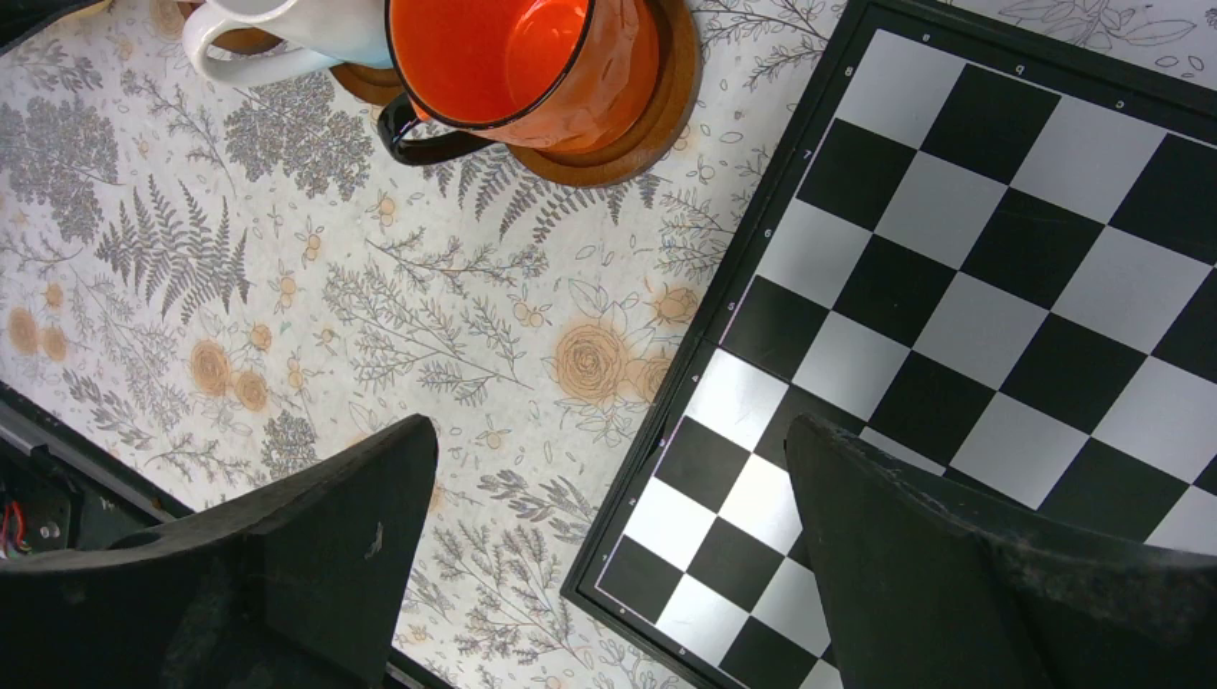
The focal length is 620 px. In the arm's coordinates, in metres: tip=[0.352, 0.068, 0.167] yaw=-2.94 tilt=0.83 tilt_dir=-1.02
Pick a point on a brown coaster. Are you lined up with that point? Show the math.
Brown coaster: pixel (597, 168)
Spot straight below the gripper: (726, 358)
Error right in the picture: about -0.065 m
Error up in the picture: about 0.090 m
Picture right, in the arm's axes = (cos(yaw), sin(yaw)) = (cos(-2.94), sin(-2.94)) = (-0.980, -0.200)
Picture up, in the arm's axes = (-sin(yaw), cos(yaw)) = (0.200, -0.980)
Move = error right * picture right + error up * picture up = -0.065 * (-0.980, -0.200) + 0.090 * (0.200, -0.980) = (0.082, -0.075) m
New position = tip + move = (0.352, 0.068) + (0.082, -0.075) = (0.434, -0.007) m
Distance to move = sqrt(0.082^2 + (-0.075)^2) = 0.111 m
Lined up (within 0.02 m)? 0.111 >= 0.02, so no
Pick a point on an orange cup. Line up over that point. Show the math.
Orange cup: pixel (530, 72)
Spot straight below the gripper: (726, 358)
Error right in the picture: about -0.097 m
Error up in the picture: about 0.137 m
Picture right, in the arm's axes = (cos(yaw), sin(yaw)) = (cos(-2.94), sin(-2.94)) = (-0.980, -0.200)
Picture up, in the arm's axes = (-sin(yaw), cos(yaw)) = (0.200, -0.980)
Move = error right * picture right + error up * picture up = -0.097 * (-0.980, -0.200) + 0.137 * (0.200, -0.980) = (0.122, -0.115) m
New position = tip + move = (0.352, 0.068) + (0.122, -0.115) = (0.474, -0.047) m
Distance to move = sqrt(0.122^2 + (-0.115)^2) = 0.168 m
Already lined up (within 0.02 m)? 0.168 >= 0.02, so no
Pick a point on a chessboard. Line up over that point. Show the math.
Chessboard: pixel (960, 305)
Spot straight below the gripper: (726, 358)
Error right in the picture: about 0.094 m
Error up in the picture: about 0.025 m
Picture right, in the arm's axes = (cos(yaw), sin(yaw)) = (cos(-2.94), sin(-2.94)) = (-0.980, -0.200)
Picture up, in the arm's axes = (-sin(yaw), cos(yaw)) = (0.200, -0.980)
Move = error right * picture right + error up * picture up = 0.094 * (-0.980, -0.200) + 0.025 * (0.200, -0.980) = (-0.087, -0.043) m
New position = tip + move = (0.352, 0.068) + (-0.087, -0.043) = (0.265, 0.025) m
Distance to move = sqrt((-0.087)^2 + (-0.043)^2) = 0.097 m
Already lined up (within 0.02 m)? 0.097 >= 0.02, so no
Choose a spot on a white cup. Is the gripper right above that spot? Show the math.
White cup: pixel (336, 29)
Spot straight below the gripper: (726, 358)
Error right in the picture: about -0.162 m
Error up in the picture: about 0.146 m
Picture right, in the arm's axes = (cos(yaw), sin(yaw)) = (cos(-2.94), sin(-2.94)) = (-0.980, -0.200)
Picture up, in the arm's axes = (-sin(yaw), cos(yaw)) = (0.200, -0.980)
Move = error right * picture right + error up * picture up = -0.162 * (-0.980, -0.200) + 0.146 * (0.200, -0.980) = (0.188, -0.111) m
New position = tip + move = (0.352, 0.068) + (0.188, -0.111) = (0.540, -0.043) m
Distance to move = sqrt(0.188^2 + (-0.111)^2) = 0.218 m
Lined up (within 0.02 m)? 0.218 >= 0.02, so no
